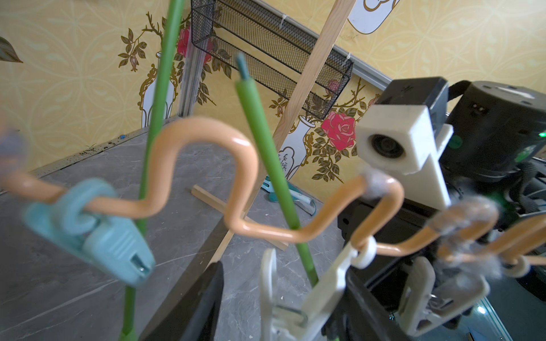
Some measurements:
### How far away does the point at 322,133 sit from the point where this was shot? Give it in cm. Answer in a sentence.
From where the picture was taken, the point at 322,133 is about 66.3 centimetres away.

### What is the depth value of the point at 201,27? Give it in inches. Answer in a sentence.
Looking through the camera, the point at 201,27 is about 22.6 inches away.

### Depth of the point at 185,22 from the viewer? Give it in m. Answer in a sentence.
From the viewpoint of this photo, the point at 185,22 is 0.560 metres away.

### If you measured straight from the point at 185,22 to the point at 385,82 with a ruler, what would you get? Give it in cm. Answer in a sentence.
From the point at 185,22 to the point at 385,82 it is 59.6 centimetres.

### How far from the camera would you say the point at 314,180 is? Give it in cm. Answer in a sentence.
Measured from the camera, the point at 314,180 is 74.7 centimetres away.

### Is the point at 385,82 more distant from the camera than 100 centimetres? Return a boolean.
false

